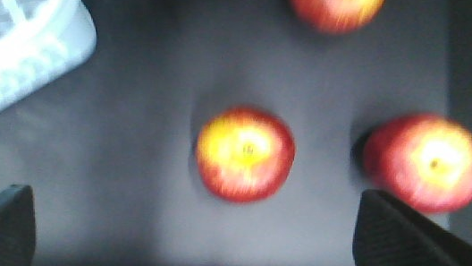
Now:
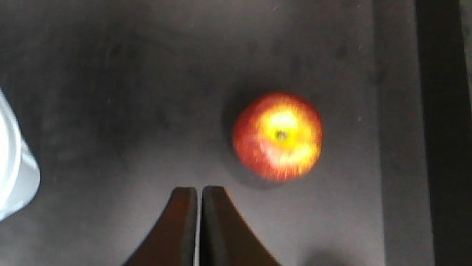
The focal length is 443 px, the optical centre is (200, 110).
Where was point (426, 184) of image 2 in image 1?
out of view
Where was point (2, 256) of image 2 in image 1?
[64, 106]
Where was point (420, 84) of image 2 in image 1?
out of view
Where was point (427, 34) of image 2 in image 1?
out of view
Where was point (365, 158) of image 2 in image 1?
[428, 16]
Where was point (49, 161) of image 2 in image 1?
[104, 21]
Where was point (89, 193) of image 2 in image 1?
[143, 50]
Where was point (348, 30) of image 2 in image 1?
out of view
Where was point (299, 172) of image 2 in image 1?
[360, 20]
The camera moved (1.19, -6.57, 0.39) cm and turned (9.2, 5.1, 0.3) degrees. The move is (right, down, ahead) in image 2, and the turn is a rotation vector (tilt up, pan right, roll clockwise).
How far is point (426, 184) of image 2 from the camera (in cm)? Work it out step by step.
Match in image 1: out of view, so can't triangulate
Estimated depth ~ 43.2 cm
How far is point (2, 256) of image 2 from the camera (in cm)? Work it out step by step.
Match in image 1: (64, 106)
Lens distortion: small
With the camera's turn undone = (64, 106) rotated by (-9.2, -5.1, -0.3) degrees = (18, 180)
Disparity in y = 180 - 256 = -76 px
Pixels from centre = 180 - 110 = 70 px
Depth = (focal length * move down - pixels from centre * move ahead) / disparity = (443 * (-6.57) - 70 * 0.39) / (-76) = (-2910.51 - 27.3) / (-76) = -2937.81 / (-76) = 38.7 cm
